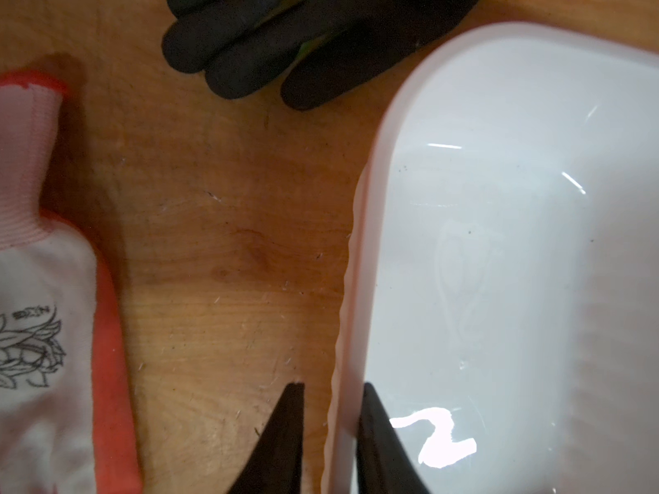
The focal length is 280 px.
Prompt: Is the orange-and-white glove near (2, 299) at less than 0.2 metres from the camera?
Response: Yes.

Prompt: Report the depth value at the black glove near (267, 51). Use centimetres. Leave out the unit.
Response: 11.1

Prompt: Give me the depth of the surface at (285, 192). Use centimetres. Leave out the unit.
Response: 13.5

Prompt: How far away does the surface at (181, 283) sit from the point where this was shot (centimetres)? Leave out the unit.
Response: 13.0

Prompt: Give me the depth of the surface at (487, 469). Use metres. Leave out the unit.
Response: 0.162

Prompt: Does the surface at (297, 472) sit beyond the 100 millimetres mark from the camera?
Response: No.

